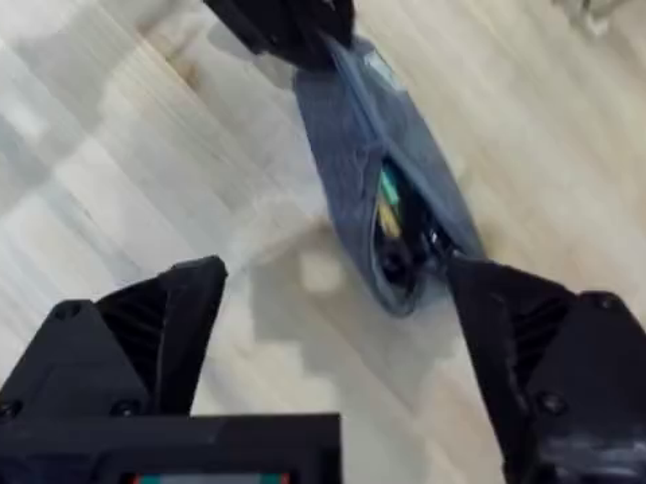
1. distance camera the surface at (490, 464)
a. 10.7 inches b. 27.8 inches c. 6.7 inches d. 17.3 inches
d.
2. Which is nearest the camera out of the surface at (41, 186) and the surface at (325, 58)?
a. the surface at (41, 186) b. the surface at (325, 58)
b.
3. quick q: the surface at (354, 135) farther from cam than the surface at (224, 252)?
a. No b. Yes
a.
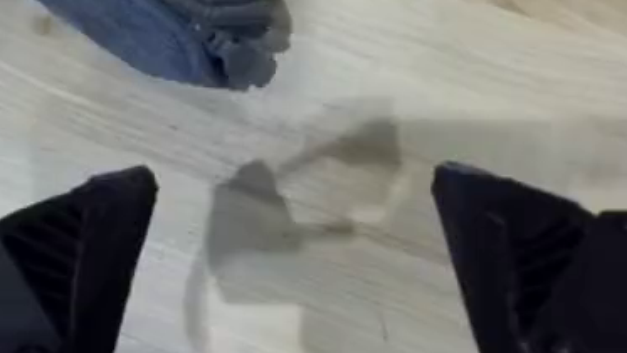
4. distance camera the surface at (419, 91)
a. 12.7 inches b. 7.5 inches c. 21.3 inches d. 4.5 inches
a.
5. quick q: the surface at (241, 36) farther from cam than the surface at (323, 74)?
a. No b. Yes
a.
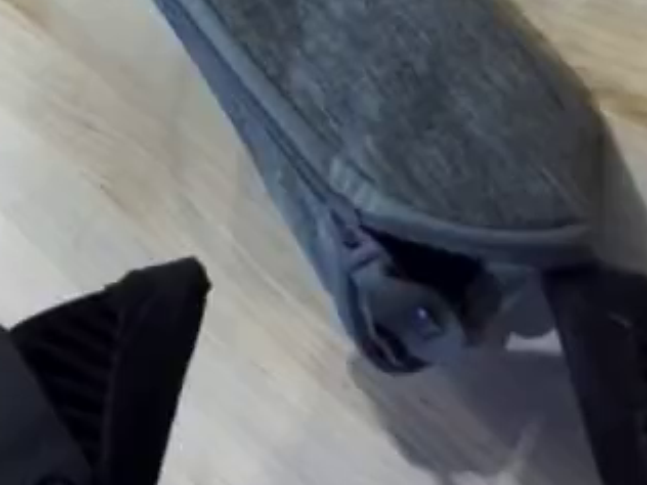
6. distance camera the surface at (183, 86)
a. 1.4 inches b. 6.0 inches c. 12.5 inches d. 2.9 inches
c.
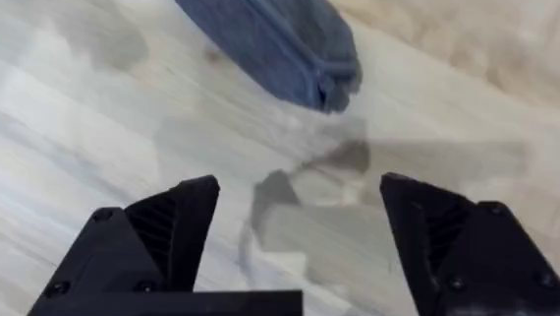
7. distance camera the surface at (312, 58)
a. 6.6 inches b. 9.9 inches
b.
